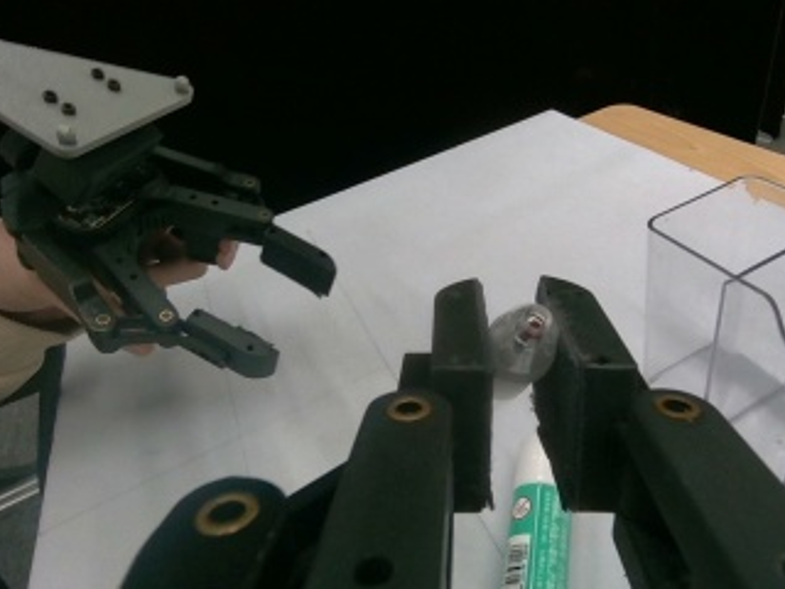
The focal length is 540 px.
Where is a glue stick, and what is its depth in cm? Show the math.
Pixel: (540, 521)
Endpoints: (511, 509), (567, 516)
Size in the image = sqrt((567 - 511)^2 + (516 - 509)^2) = 56 px
Actual size: about 2.2 cm
Depth = focal length * actual size / size in the image = 540 * 2.2 / 56 = 21.2 cm
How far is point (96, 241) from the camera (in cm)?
22.5
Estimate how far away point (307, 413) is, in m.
0.306
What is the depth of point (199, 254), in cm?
28.6
